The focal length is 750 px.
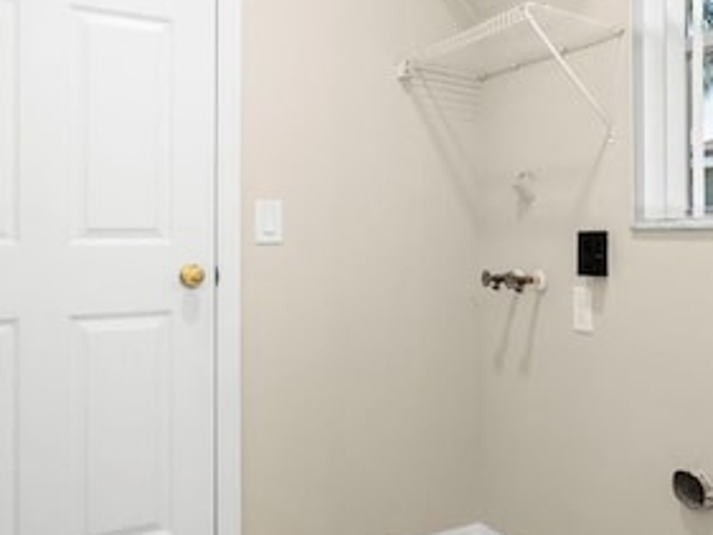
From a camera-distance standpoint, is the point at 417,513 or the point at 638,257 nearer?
the point at 638,257

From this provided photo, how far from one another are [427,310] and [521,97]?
2.45ft

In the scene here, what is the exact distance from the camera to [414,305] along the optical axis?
2.44 meters

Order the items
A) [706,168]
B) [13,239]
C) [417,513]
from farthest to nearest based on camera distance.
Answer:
[417,513], [13,239], [706,168]

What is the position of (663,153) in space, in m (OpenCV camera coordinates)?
(0.77, -0.29, 1.78)

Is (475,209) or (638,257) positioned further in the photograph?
(475,209)

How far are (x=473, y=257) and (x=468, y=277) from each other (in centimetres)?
7

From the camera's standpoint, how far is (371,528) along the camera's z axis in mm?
2396

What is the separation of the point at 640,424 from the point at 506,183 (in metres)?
0.89

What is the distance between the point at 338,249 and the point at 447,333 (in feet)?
1.55

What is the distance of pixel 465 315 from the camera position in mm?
2513

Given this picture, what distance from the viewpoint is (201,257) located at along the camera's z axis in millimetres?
2174

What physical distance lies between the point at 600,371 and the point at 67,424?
1364 millimetres

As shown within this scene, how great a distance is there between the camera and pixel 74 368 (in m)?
2.08

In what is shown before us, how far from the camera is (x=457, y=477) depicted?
2.51m

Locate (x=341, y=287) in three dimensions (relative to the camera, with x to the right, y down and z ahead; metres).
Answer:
(-0.03, 0.06, 2.34)

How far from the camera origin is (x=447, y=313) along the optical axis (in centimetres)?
249

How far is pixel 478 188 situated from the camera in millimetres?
2505

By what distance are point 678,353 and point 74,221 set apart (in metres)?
1.53

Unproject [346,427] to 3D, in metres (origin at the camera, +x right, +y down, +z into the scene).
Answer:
(-0.01, 0.48, 2.36)

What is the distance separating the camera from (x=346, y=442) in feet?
7.75

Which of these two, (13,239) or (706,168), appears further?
(13,239)

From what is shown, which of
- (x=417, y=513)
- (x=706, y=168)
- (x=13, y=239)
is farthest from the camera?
(x=417, y=513)
